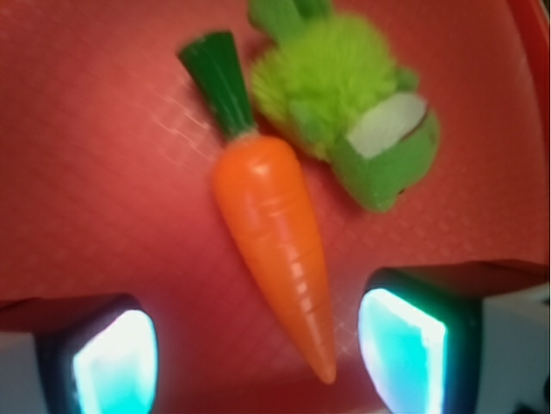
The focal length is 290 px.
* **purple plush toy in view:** no
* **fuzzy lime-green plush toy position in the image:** [344, 98]
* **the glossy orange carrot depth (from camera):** 9.0cm
